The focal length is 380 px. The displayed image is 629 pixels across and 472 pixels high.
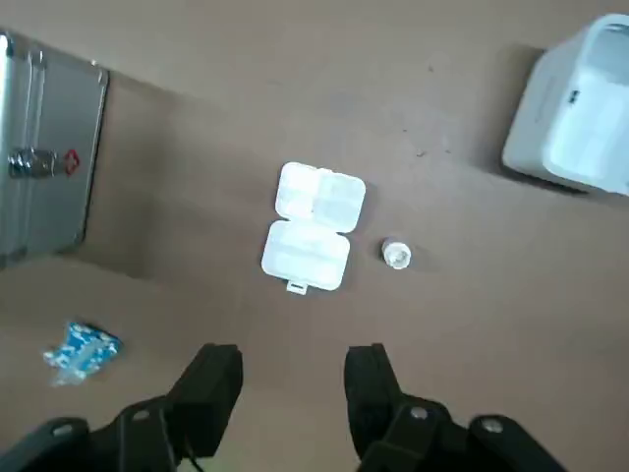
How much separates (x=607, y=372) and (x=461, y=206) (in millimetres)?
318

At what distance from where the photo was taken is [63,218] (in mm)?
486

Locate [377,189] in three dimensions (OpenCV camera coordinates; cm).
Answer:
(8.0, -6.7, 50.3)

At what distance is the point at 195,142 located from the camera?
507 mm

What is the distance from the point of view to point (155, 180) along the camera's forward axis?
1.712 ft

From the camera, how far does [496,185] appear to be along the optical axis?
490 mm

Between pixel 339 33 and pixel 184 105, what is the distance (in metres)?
0.219

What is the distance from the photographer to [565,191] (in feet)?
1.593

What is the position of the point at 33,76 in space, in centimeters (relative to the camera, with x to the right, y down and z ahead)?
(-28.6, -16.5, 38.0)

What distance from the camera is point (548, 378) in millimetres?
538

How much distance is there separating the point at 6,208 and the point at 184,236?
0.199m

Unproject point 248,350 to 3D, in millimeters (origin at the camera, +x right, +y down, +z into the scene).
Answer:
(-103, 164, 565)

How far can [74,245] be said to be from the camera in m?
0.547

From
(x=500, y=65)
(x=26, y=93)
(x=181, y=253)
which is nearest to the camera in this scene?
(x=26, y=93)

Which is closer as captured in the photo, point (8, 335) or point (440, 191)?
point (440, 191)

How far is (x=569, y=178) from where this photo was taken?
0.374 meters

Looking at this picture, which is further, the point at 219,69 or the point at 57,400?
the point at 57,400

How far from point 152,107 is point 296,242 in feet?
0.857

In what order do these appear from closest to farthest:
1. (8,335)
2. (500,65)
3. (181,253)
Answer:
(500,65) → (181,253) → (8,335)

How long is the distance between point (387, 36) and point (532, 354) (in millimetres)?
470

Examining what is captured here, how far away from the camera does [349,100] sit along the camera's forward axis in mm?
483

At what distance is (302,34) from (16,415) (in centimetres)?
73.7
